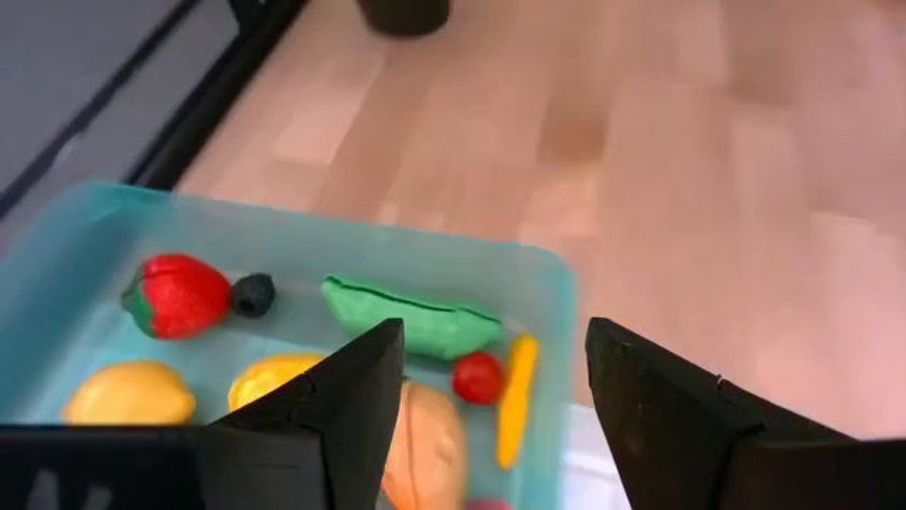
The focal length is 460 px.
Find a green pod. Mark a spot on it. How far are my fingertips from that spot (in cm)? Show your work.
Where the fingertips would meet: at (499, 340), depth ≈ 11.0 cm
Green pod: at (450, 330), depth ≈ 22.7 cm
Ahead = object depth - fingertip depth = 22.7 - 11.0 = 11.7 cm
Right of the fingertips ≈ -1.3 cm
Down from the fingertips ≈ 1.6 cm
Straight-line distance = √(ahead² + right² + down²) = √(11.7² + (-1.3)² + 1.6²) = 11.9 cm
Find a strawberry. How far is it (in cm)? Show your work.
Position in the image: (177, 292)
Opposite edges: (176, 254), (176, 337)
Apparent span = 337 - 254 = 83 px
Physical span ≈ 4.3 cm
Distance from the camera = focal length × physical span / apparent span = 460 × 4.3 / 83 = 23.8 cm
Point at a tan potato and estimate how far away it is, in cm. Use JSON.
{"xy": [422, 483], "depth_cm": 17.7}
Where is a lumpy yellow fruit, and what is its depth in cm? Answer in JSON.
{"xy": [133, 394], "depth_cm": 19.7}
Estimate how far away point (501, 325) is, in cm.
25.1
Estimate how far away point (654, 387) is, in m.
0.074
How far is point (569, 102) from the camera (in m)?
0.359
